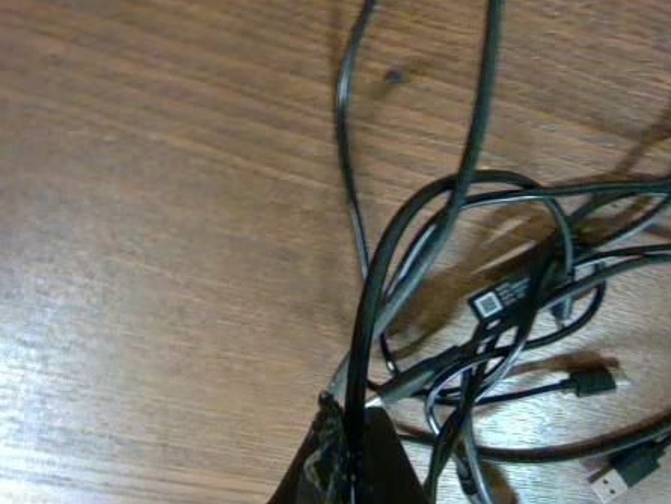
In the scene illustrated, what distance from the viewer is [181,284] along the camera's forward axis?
7.54 inches

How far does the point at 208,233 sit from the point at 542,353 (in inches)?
5.55

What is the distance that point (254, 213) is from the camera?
0.593 feet

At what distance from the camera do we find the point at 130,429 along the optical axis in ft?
0.709

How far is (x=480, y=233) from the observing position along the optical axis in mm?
180

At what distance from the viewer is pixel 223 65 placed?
0.164 meters

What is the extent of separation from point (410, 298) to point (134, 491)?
6.22 inches

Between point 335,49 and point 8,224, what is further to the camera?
point 8,224

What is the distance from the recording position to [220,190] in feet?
0.585

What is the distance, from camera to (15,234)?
18.7 centimetres

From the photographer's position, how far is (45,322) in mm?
199

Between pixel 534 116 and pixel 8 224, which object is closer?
pixel 534 116

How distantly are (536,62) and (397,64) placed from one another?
46mm

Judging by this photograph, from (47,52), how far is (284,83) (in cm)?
7.7

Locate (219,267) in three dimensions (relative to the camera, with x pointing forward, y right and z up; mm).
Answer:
(188, -44, -6)

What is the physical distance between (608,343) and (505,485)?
83mm

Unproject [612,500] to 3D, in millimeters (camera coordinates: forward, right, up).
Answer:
(222, 132, -118)

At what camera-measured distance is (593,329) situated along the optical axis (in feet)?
0.629

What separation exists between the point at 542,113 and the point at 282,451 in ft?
0.571

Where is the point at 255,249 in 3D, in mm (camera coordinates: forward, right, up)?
(185, -30, 1)
